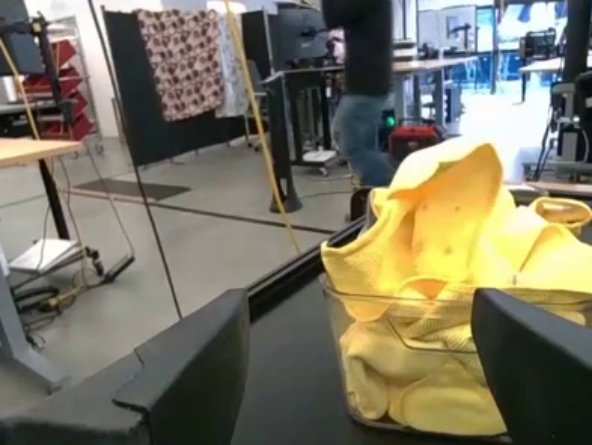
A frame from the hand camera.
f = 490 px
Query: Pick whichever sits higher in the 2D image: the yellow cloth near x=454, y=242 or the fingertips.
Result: The yellow cloth near x=454, y=242.
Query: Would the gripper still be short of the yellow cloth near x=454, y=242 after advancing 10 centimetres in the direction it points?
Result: Yes.
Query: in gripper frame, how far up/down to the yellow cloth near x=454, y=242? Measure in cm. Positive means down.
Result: 4.9
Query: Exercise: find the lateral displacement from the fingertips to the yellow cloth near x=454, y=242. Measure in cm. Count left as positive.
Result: -7.0
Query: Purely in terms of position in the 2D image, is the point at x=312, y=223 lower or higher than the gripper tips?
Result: Higher.
